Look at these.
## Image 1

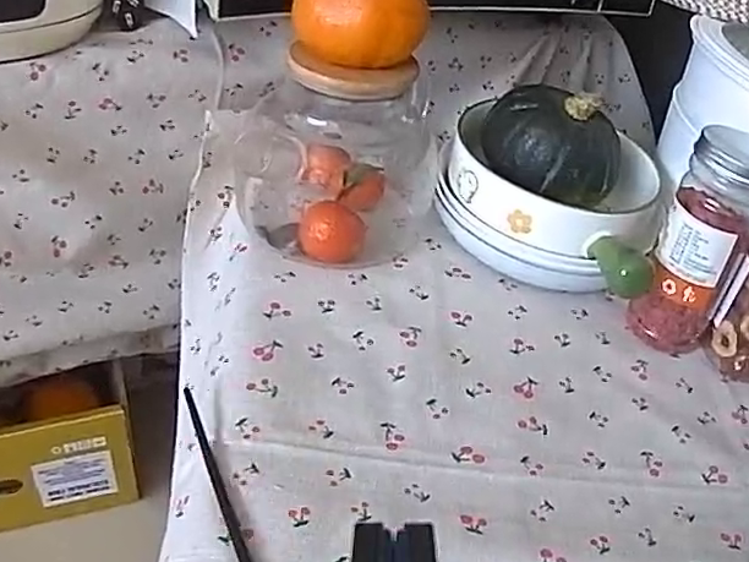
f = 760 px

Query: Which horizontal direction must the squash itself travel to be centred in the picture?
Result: left
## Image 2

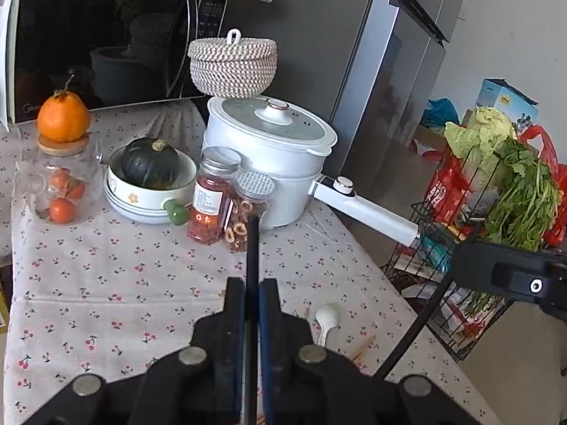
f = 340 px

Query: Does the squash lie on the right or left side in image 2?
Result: left
